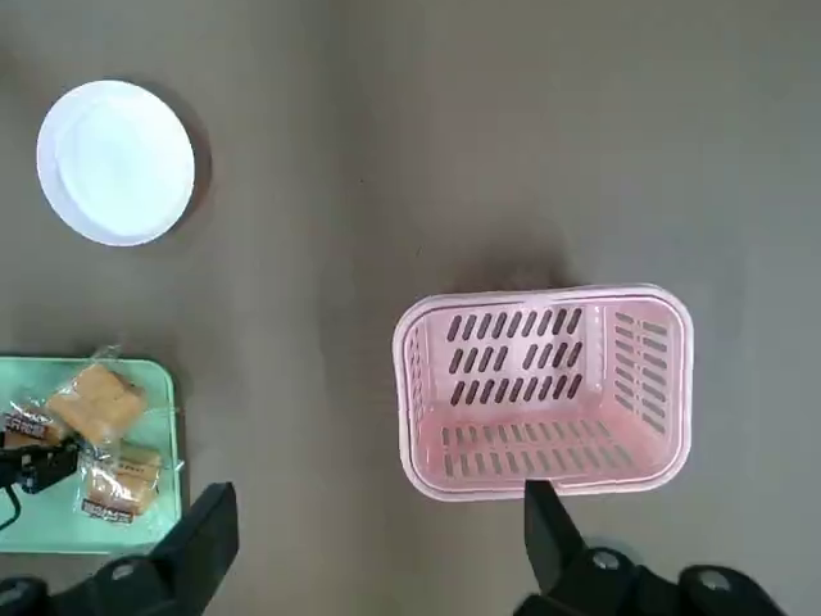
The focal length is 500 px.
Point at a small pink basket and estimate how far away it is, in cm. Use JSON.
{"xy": [562, 388], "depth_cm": 61.7}
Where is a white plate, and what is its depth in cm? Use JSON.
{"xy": [116, 153], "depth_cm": 57.9}
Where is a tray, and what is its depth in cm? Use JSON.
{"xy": [49, 526], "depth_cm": 66.3}
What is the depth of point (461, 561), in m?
0.66
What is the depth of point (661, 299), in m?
0.45
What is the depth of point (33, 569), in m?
0.67
